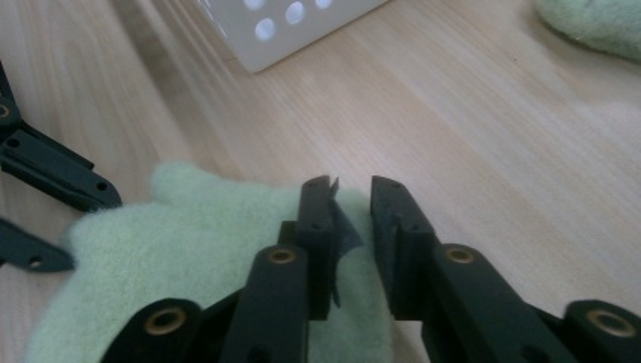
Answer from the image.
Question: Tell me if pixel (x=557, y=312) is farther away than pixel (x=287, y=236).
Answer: Yep.

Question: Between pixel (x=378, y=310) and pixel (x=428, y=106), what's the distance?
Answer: Pixel (x=428, y=106) lies at a distance from pixel (x=378, y=310) of about 90 mm.

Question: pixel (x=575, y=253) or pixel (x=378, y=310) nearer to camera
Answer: Looking at pixel (x=575, y=253) and pixel (x=378, y=310), what sits nearer the lens is pixel (x=378, y=310).

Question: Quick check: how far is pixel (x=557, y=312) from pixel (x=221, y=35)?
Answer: distance from pixel (x=557, y=312) to pixel (x=221, y=35) is roughly 188 mm

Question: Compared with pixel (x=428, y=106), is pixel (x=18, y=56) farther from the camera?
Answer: Yep.

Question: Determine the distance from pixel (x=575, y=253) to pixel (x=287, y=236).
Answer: The segment joining pixel (x=575, y=253) and pixel (x=287, y=236) has a length of 98 mm.

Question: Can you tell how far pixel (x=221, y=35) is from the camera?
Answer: The range from the camera to pixel (x=221, y=35) is 175 mm.

